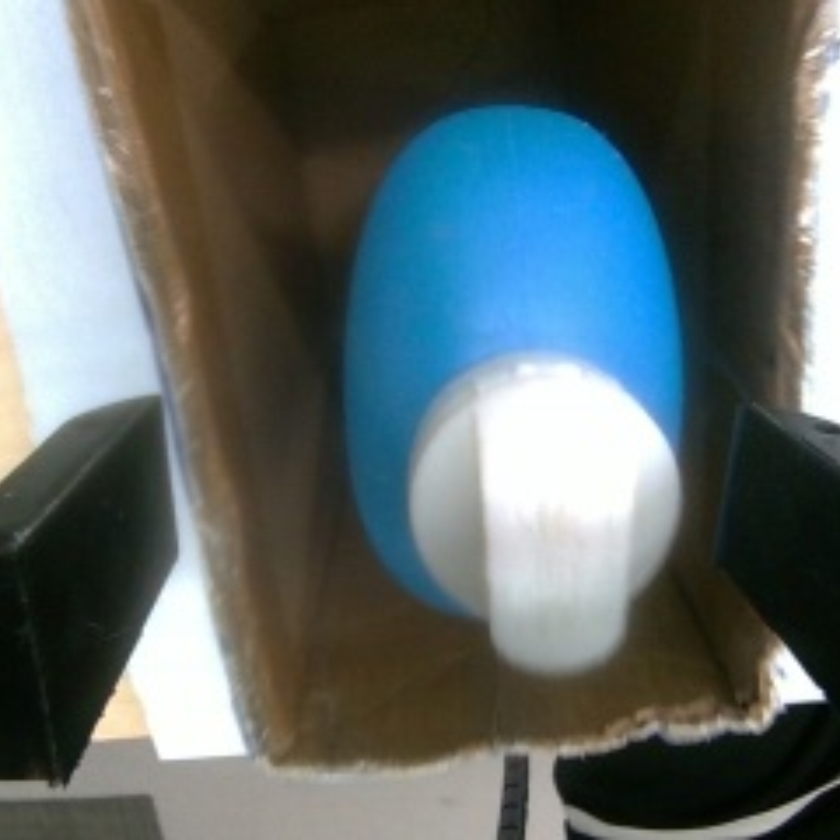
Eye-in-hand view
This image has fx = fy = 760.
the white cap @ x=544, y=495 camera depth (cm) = 8.3
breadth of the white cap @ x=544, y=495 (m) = 0.031
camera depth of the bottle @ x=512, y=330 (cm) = 9.8
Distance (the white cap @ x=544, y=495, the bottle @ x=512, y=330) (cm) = 2.5
